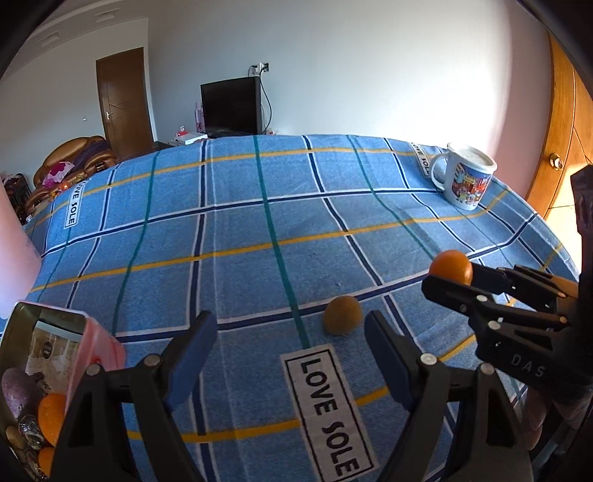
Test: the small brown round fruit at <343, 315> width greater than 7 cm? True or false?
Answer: False
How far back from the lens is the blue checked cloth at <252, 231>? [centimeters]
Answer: Around 23 cm
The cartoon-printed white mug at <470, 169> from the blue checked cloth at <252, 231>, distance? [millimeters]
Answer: Around 337 mm
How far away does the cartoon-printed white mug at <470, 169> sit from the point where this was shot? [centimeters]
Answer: Around 25 cm
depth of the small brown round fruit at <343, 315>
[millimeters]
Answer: Around 143 mm
